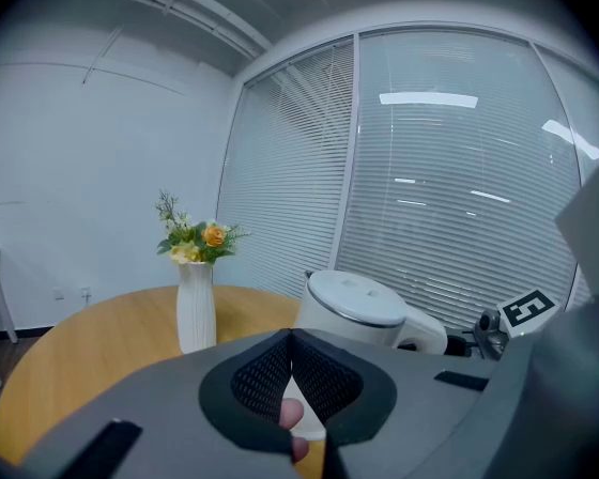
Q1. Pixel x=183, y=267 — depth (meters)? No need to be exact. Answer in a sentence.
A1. The z-distance from the camera to pixel x=183, y=267 is 0.26 m.

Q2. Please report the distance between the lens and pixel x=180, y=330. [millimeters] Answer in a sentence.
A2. The distance between the lens and pixel x=180, y=330 is 272 mm.

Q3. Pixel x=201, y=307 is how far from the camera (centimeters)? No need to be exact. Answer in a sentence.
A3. Relative to the camera, pixel x=201, y=307 sits at a depth of 28 cm.

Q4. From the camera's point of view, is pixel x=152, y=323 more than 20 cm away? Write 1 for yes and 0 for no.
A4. 1

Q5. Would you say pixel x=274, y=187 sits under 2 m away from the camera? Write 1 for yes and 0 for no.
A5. 1

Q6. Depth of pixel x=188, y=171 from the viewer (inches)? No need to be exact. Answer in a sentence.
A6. Pixel x=188, y=171 sits 44 in from the camera.

